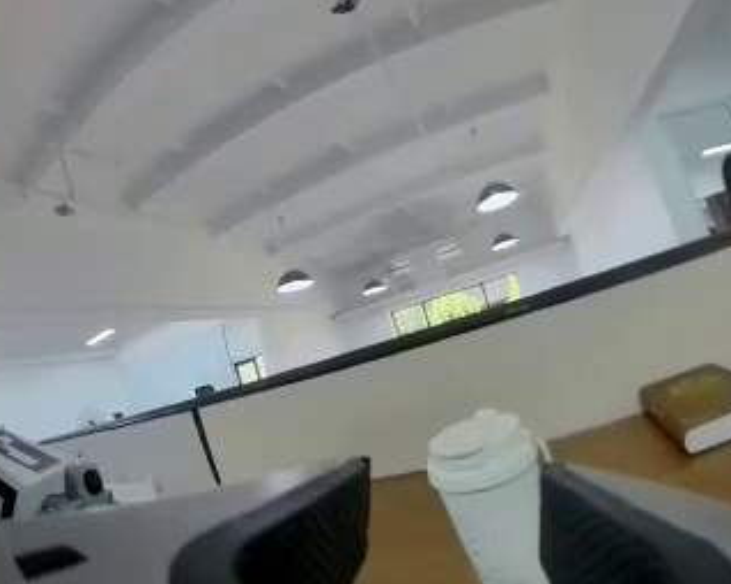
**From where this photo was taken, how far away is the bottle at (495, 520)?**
I'd say 204 mm.

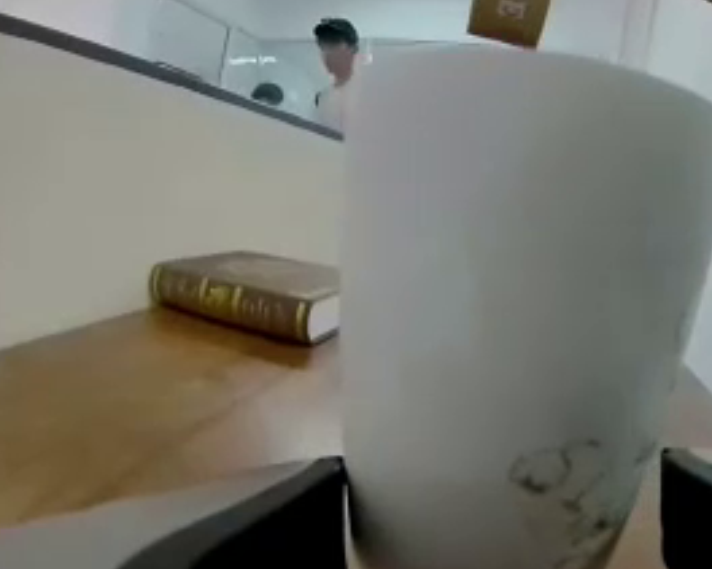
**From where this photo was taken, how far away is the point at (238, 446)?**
I'd say 254 mm.

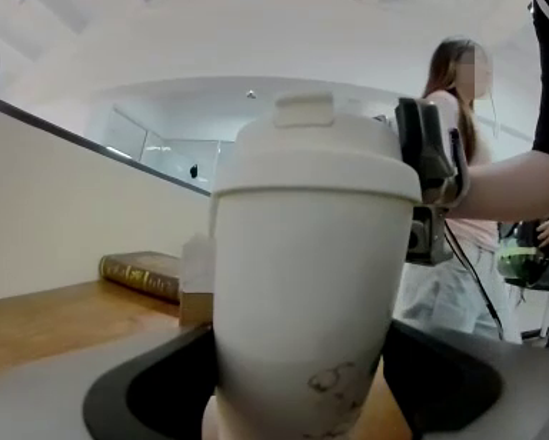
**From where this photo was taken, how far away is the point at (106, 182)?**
I'd say 409 mm.

